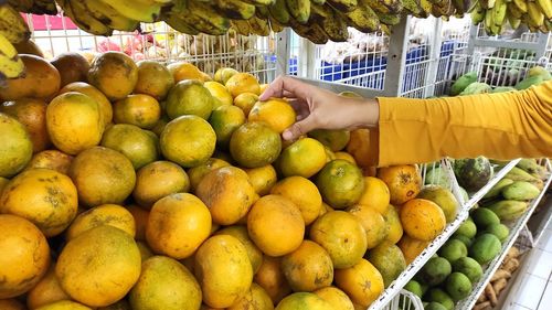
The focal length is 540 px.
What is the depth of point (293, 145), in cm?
67.5
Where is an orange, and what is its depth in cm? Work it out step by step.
Pixel: (94, 267)
Edges: (62, 287), (136, 245)
Size in the image = √((136 − 62)² + (287 − 245)²) = 85 px
True size ≈ 7.6 cm
Distance from the camera = focal length × true size / size in the image = 540 × 7.6 / 85 = 48.3 cm
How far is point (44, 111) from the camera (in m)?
0.576
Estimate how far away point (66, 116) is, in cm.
54.9
